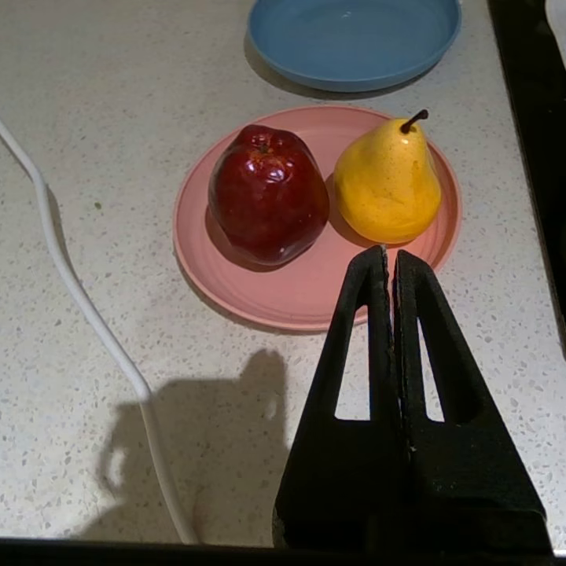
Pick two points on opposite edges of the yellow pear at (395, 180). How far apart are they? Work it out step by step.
True size: about 6.4 cm
Edges: (334, 191), (437, 173)
Size in the image = sqrt((437 - 334)^2 + (191 - 173)^2) = 105 px
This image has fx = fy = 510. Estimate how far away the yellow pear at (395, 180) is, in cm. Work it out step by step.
Depth = focal length * true size / size in the image = 510 * 6.4 / 105 = 31.1 cm
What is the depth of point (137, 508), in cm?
27.0
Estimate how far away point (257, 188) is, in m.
0.28
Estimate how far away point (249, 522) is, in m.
0.26
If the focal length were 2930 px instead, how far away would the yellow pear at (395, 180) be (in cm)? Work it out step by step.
Depth = focal length * true size / size in the image = 2930 * 6.4 / 105 = 178.6 cm
